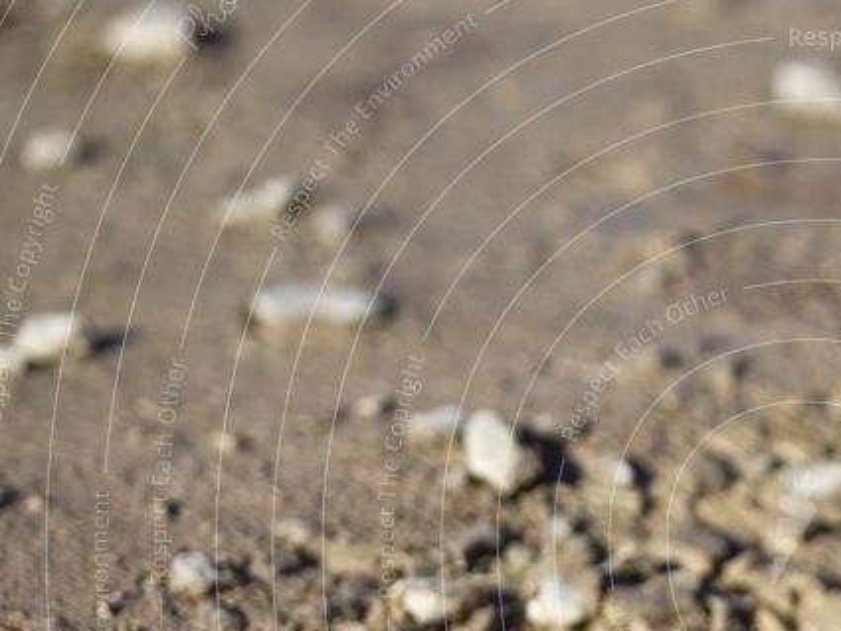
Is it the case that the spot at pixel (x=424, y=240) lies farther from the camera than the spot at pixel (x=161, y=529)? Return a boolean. true
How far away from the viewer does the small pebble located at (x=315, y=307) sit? approx. 1.59 m
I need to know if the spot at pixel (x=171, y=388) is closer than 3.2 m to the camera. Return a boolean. true
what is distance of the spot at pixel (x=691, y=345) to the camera approx. 1.56 m
